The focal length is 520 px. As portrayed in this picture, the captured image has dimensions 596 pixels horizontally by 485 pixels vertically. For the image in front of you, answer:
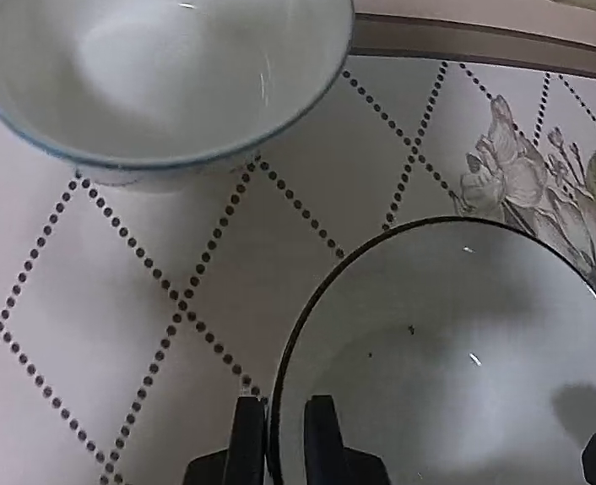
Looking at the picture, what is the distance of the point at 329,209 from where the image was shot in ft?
0.660

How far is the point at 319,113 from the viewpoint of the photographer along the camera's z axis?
0.693ft

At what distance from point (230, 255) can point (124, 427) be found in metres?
0.072

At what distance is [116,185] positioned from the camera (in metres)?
0.180

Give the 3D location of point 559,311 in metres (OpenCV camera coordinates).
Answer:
(0.083, 0.021, 0.149)

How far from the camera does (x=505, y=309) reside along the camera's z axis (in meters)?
0.161

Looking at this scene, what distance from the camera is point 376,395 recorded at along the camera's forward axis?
160mm

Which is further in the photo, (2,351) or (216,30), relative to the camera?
(216,30)

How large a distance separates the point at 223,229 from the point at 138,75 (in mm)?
73

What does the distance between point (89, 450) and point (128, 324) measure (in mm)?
47

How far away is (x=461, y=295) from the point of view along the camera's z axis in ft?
0.536

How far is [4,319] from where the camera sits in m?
0.163

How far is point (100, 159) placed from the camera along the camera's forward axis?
4.85 inches

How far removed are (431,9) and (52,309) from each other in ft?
0.729

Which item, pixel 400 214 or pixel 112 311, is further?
pixel 400 214

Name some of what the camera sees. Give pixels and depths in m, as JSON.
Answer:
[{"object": "white dark-rimmed bowl", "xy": [454, 378], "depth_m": 0.164}, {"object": "smaller white blue-rimmed bowl", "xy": [163, 32], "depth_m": 0.197}]

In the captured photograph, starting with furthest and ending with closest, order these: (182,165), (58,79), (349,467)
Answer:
1. (58,79)
2. (182,165)
3. (349,467)

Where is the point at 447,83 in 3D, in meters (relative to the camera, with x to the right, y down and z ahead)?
(0.070, -0.075, 0.232)
